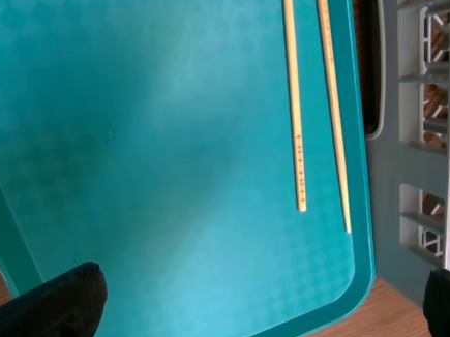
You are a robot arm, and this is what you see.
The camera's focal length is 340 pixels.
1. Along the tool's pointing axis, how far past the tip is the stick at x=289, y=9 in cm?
22.0 cm.
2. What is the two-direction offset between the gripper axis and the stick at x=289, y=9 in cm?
Right: 1.9 cm / up: 6.4 cm.
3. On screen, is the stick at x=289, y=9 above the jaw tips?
Yes.
